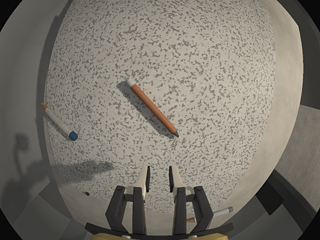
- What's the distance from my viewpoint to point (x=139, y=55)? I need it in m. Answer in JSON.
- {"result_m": 0.126}
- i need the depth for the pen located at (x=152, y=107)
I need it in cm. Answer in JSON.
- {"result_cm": 13.3}
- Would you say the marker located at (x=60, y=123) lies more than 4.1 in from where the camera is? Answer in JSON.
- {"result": true}
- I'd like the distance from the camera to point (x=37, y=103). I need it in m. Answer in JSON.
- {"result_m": 0.283}
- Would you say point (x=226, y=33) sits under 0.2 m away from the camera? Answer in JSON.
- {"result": true}
